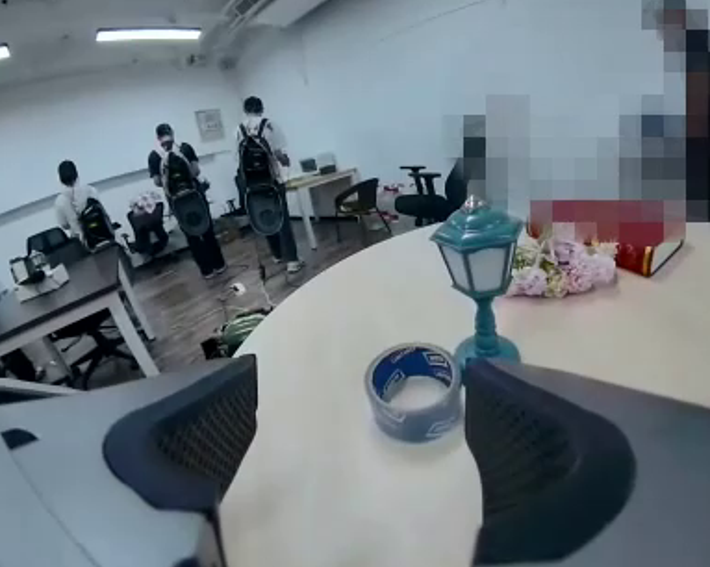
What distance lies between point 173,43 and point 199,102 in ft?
3.377

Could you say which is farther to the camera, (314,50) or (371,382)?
(314,50)

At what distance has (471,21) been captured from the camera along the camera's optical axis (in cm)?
175.1

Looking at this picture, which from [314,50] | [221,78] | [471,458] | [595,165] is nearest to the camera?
[471,458]

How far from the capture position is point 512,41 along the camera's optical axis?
167.0cm

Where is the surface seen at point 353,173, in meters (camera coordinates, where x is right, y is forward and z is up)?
(-0.022, 3.447, 1.431)

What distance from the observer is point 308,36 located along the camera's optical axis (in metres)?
2.790

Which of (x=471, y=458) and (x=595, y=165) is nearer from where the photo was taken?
(x=471, y=458)

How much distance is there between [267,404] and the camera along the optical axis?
1.074 ft

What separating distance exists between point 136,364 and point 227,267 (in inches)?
65.86

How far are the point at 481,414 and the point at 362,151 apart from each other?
11.646 feet

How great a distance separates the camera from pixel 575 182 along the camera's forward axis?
6.463 ft

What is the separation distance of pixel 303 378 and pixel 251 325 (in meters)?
1.360

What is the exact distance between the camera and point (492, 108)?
6.839ft

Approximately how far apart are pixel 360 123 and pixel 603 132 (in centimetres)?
257.8

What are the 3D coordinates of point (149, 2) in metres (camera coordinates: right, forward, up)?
(-2.542, 1.816, 3.214)

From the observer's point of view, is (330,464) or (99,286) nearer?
(330,464)

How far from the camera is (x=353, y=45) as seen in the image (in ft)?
8.354

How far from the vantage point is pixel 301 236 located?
144.89 inches

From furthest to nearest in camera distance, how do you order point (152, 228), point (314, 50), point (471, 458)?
point (152, 228), point (314, 50), point (471, 458)

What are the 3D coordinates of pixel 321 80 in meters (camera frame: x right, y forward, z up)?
(-0.445, 3.036, 2.641)

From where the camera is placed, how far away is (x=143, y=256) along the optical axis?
11.389 feet

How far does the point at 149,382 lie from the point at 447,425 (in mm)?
255
